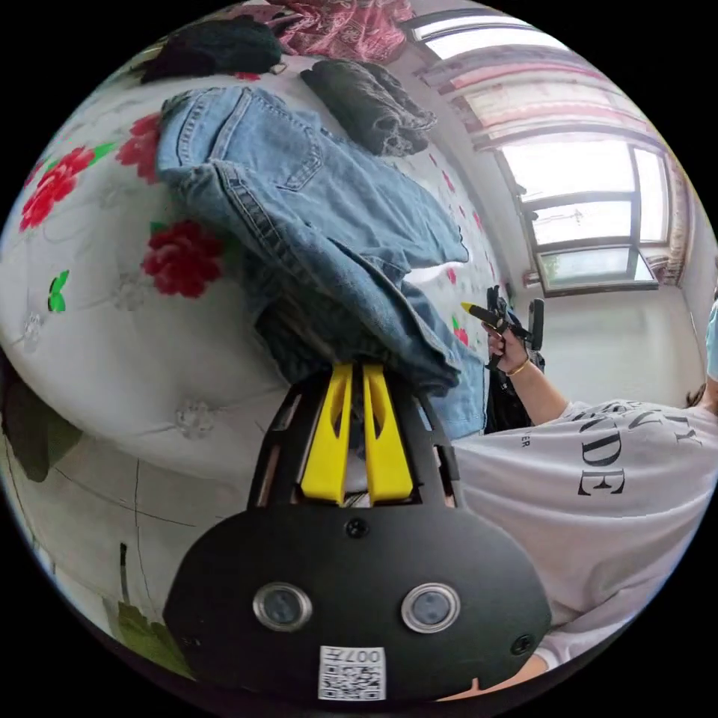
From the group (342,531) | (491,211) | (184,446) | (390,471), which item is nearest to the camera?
(342,531)

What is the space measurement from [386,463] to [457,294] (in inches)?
27.49

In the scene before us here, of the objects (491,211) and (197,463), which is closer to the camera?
(197,463)

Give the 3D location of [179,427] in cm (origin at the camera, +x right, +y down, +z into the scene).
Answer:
(-15.1, 5.1, 12.9)

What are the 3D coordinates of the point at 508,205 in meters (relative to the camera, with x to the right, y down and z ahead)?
(1.327, -1.454, 1.300)

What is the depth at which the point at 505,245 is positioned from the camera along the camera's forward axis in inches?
66.92

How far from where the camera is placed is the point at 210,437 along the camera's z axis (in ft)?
0.482

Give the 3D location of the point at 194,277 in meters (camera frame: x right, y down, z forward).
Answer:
(-0.151, -0.079, 0.143)

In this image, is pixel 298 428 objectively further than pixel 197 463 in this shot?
No

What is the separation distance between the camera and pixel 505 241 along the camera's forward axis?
165.6 centimetres

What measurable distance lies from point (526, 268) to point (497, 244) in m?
0.562

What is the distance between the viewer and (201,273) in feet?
0.484

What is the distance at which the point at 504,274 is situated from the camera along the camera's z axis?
2029mm

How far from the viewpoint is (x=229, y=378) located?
0.538 ft

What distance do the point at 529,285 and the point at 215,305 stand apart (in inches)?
113.99

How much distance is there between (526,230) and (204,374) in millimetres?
2620

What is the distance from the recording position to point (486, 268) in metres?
1.183

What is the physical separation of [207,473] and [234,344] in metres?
0.119

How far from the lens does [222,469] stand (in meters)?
0.151

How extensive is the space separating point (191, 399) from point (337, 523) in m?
0.164

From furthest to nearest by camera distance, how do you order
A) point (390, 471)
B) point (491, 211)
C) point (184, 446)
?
point (491, 211)
point (184, 446)
point (390, 471)

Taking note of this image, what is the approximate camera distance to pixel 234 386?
167 mm

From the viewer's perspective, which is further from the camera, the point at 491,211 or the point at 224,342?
the point at 491,211
